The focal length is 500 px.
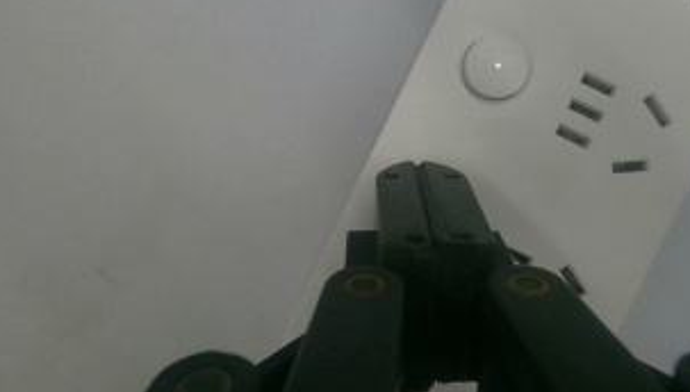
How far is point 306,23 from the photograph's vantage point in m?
0.14

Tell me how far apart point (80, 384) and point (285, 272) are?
0.07m

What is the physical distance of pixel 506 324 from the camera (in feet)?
0.21

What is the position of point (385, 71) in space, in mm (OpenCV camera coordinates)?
(12, -36, 142)

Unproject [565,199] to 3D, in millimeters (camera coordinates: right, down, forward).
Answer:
(49, 1, 109)

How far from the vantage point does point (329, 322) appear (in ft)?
0.20

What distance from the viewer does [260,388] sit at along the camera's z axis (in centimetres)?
5.8

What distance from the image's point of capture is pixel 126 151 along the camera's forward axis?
0.480 feet

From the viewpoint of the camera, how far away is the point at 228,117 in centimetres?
14.5

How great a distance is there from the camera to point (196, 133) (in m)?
0.14

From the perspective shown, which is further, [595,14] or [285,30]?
[285,30]

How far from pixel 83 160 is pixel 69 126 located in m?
0.01

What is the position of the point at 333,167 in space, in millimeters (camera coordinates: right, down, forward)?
(-3, -8, 144)

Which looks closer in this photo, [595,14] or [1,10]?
[595,14]

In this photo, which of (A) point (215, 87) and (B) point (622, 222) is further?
(A) point (215, 87)

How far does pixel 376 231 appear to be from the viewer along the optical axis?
0.288ft

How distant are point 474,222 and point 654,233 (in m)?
0.06

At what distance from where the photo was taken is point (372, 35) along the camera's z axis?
5.57 inches

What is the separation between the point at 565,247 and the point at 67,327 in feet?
0.46

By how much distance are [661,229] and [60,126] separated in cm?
16.1

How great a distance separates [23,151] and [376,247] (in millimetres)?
121
